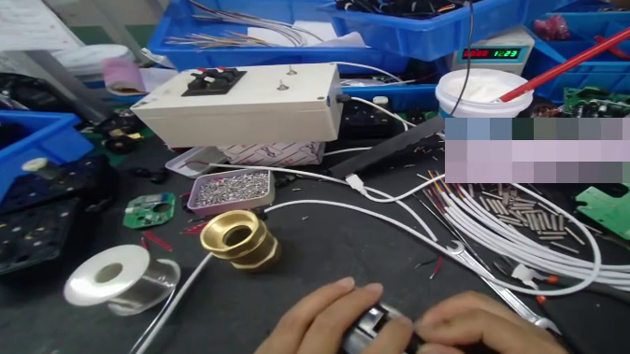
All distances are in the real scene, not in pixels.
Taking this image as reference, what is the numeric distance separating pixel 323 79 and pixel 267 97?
6.9 cm

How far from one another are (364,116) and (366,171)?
0.12 m

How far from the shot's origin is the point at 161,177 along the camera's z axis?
1.535 feet

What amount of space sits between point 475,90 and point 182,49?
45.2cm

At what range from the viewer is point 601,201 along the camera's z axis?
10.54 inches

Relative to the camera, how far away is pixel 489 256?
0.29m

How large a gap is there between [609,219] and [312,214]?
324 mm

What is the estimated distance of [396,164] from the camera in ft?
1.32

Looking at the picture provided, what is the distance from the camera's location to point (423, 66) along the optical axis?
1.657 feet

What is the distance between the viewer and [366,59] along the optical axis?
19.52 inches

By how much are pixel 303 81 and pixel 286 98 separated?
0.138ft

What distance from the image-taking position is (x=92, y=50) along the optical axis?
0.62 m

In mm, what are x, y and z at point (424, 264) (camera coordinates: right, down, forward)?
(112, 115, 299)

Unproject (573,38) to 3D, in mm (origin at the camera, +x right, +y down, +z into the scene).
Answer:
(548, -388, 462)

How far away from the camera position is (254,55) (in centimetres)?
46.5

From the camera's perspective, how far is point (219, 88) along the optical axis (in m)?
0.33

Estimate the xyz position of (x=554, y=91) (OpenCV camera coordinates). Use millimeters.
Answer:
(381, -177, 374)
